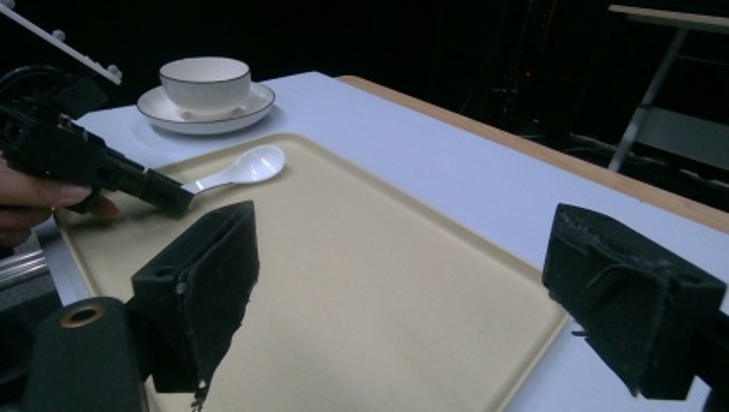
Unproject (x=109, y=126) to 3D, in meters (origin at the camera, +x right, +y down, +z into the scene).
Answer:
(-0.338, -0.108, 0.493)

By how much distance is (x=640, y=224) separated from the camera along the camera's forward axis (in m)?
0.376

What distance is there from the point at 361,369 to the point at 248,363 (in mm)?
71

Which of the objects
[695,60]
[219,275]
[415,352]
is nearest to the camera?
[219,275]

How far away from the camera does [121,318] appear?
0.200 ft

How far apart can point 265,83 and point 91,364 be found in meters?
0.680

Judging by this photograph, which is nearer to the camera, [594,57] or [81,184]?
[81,184]

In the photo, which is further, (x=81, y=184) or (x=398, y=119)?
(x=398, y=119)

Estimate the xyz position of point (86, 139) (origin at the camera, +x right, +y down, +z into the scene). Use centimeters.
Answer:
(-20.9, -5.1, 28.0)

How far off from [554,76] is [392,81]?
906 mm

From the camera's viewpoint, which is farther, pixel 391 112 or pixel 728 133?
pixel 728 133

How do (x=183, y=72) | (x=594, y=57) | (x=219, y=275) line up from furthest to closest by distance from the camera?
(x=594, y=57), (x=183, y=72), (x=219, y=275)

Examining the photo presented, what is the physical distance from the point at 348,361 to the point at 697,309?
204 mm

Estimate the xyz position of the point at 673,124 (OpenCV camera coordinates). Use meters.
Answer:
(1.227, -0.327, 1.463)

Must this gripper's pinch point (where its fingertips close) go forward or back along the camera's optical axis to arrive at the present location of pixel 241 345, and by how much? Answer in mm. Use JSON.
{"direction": "forward", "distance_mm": 129}

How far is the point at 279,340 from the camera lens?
24.6 centimetres

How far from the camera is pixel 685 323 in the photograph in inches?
2.42

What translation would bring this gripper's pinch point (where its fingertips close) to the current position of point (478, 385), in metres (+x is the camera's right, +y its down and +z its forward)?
(0.062, 0.101, 0.114)

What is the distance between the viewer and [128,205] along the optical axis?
1.160 ft

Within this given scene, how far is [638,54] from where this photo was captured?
5.338ft

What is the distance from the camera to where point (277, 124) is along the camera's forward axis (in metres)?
0.529

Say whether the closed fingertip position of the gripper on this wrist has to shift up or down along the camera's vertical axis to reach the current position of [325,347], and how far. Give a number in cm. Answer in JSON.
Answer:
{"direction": "down", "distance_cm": 8.4}

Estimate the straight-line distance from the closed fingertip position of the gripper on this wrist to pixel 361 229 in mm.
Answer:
233

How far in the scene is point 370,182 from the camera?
40.0 centimetres

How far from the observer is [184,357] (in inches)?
2.63

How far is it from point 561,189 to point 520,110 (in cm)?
182.2

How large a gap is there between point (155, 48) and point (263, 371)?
800 millimetres
